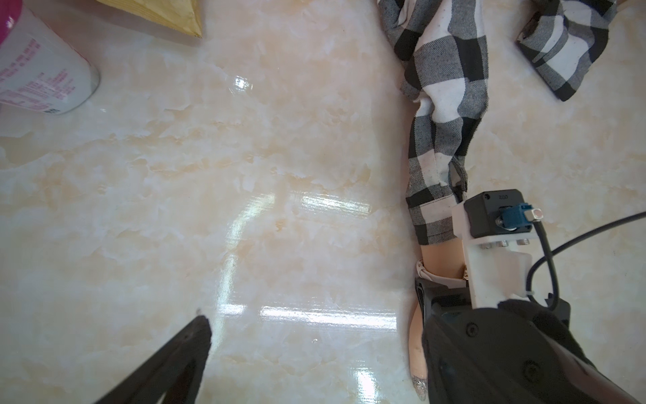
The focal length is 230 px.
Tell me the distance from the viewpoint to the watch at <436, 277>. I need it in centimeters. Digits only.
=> 23.2
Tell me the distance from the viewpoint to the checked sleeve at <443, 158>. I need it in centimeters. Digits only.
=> 22.6
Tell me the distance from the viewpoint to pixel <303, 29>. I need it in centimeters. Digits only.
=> 25.6
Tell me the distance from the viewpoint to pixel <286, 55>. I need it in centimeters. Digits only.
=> 25.4
